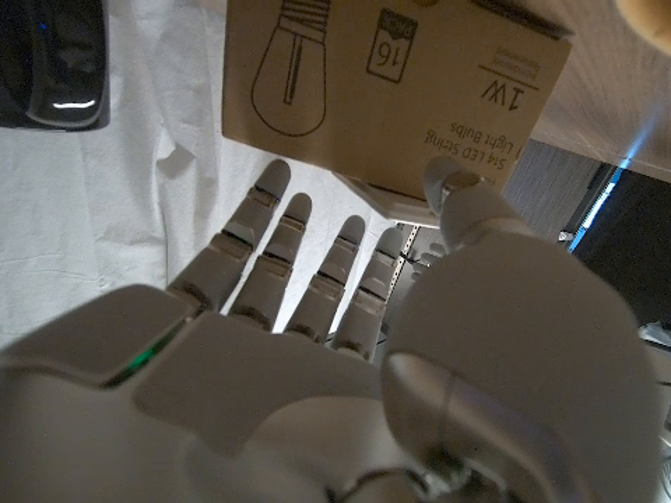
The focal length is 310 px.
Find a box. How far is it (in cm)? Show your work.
Position in the image: (378, 84)
Opposite edges: (224, 99), (545, 99)
Apparent span = 545 − 224 = 321 px
Real span ≈ 15.3 cm
Distance from the camera = focal length × real span / apparent span = 310 × 15.3 / 321 = 14.8 cm
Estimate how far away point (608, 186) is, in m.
1.566
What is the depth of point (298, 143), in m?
0.152
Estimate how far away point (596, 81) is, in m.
0.193
